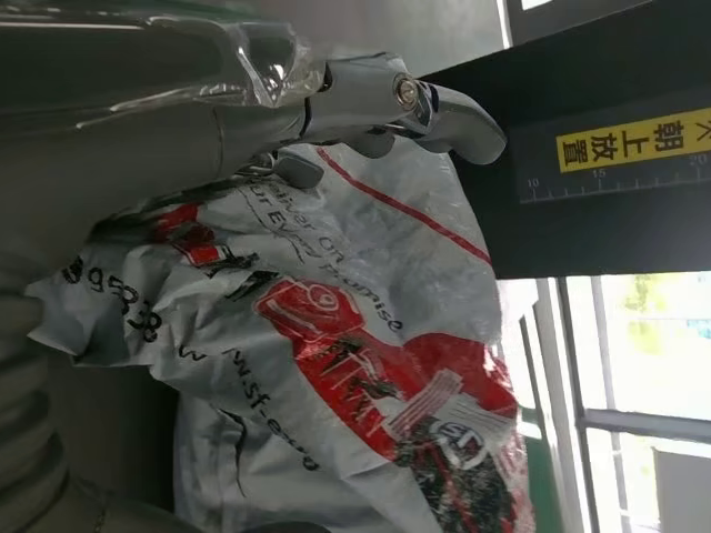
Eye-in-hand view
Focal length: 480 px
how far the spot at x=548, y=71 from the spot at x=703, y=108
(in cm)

It comes to 8.6 centimetres.

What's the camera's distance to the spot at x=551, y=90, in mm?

Close to 285 millimetres.

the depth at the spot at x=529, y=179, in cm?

Estimated at 30.9 centimetres.

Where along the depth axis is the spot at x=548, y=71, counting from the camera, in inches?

11.2 inches.

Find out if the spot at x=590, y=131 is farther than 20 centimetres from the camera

yep

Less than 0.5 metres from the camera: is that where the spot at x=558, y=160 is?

yep

